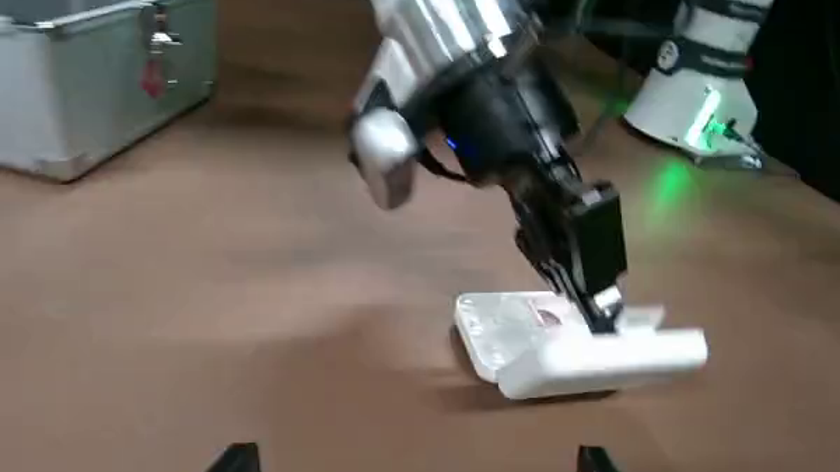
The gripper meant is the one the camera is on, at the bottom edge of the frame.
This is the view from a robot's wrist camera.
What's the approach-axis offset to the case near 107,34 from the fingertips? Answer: 28.2 centimeters
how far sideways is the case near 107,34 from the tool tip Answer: left 26.1 centimeters
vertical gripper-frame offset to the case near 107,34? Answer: up 20.3 centimeters
